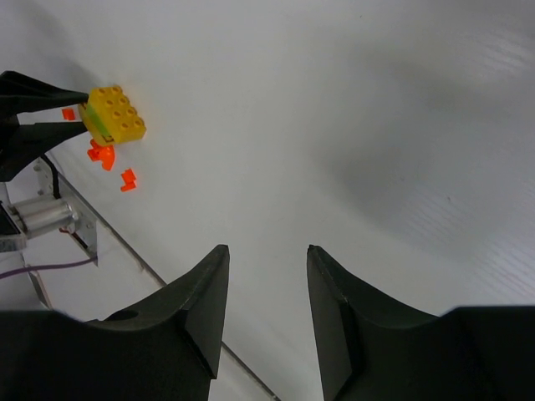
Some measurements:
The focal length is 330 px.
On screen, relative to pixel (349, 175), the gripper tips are lower.
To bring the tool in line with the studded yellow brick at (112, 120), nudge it left.
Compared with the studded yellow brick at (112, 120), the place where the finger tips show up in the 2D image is lower.
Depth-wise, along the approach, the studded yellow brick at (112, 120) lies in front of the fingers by 9.0 inches.
